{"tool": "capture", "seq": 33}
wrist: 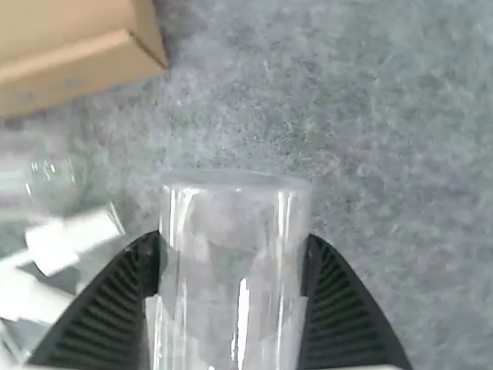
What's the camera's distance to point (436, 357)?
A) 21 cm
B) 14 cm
A) 21 cm
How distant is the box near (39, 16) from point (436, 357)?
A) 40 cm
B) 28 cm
B) 28 cm
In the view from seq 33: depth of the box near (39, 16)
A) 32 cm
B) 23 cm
B) 23 cm
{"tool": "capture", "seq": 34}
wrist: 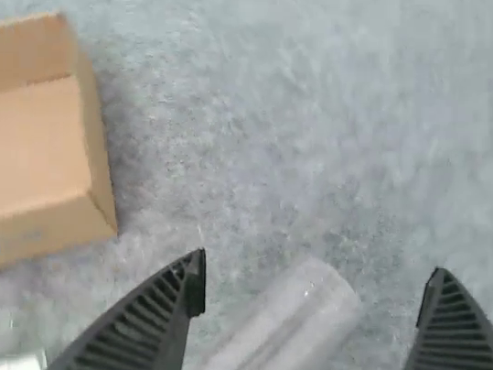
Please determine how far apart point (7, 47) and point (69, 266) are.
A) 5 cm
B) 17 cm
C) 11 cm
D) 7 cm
B) 17 cm
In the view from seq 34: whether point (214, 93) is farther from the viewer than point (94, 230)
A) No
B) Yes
B) Yes
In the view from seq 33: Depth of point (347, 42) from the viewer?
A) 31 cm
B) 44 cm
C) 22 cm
C) 22 cm
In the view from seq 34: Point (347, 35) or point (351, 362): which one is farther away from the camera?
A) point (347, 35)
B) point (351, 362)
A) point (347, 35)
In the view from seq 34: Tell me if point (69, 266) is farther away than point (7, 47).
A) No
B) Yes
A) No
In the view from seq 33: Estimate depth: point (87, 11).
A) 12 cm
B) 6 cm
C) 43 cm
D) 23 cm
D) 23 cm
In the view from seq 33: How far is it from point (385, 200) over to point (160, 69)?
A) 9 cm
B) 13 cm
B) 13 cm
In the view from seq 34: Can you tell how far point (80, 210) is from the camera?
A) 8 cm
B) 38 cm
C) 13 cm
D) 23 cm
D) 23 cm
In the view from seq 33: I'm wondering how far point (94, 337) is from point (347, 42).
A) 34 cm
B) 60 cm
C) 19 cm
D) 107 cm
C) 19 cm
